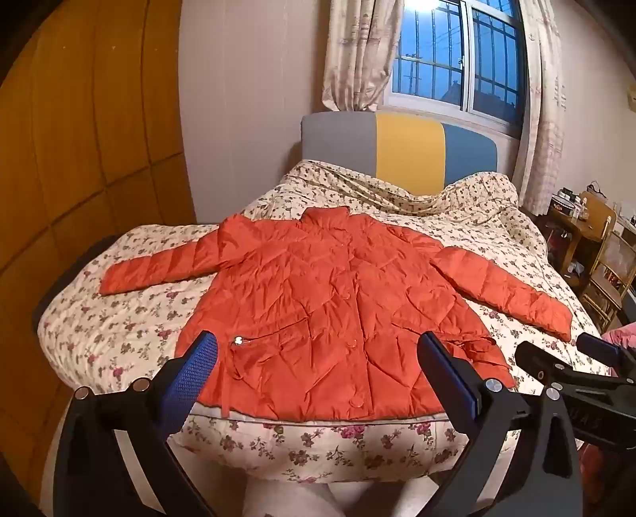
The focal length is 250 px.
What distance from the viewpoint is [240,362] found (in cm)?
30.3

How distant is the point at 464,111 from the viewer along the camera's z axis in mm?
1168

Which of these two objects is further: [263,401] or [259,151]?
[259,151]

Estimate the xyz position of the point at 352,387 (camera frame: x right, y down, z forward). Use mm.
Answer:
(42, 150, 275)

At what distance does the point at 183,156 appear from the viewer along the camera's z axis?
1489mm

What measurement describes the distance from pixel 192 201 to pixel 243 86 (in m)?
0.983

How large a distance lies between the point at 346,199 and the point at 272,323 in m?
0.918

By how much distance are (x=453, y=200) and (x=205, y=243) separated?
117.6 cm

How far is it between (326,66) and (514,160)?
4.569 feet

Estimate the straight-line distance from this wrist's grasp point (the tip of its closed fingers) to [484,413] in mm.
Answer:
94

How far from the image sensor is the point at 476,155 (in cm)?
105.4

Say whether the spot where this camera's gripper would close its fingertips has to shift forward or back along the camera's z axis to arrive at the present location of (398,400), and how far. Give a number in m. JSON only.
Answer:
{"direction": "forward", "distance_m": 0.122}

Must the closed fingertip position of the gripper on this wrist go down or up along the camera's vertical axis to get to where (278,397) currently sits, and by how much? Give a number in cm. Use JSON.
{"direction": "down", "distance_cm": 12.1}

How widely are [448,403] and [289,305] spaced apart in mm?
344

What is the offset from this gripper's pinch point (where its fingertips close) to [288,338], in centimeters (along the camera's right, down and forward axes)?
(-4.4, 7.4, 22.5)

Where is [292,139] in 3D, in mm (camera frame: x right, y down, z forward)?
(-162, -802, 1406)

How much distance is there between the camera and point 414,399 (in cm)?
25.3

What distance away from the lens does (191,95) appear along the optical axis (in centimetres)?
123.4

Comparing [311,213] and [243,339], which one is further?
[311,213]

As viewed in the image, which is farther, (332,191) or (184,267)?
(332,191)

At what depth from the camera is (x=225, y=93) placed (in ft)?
4.062

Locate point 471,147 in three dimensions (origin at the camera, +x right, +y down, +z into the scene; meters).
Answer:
(0.844, -0.653, 1.043)

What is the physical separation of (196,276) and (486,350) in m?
0.587

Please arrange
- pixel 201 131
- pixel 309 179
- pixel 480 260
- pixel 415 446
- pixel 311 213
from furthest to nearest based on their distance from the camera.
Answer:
pixel 201 131
pixel 309 179
pixel 311 213
pixel 480 260
pixel 415 446

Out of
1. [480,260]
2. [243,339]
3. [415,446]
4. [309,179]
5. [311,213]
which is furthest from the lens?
[309,179]

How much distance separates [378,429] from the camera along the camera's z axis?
25.2cm

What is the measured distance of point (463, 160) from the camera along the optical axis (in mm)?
1070
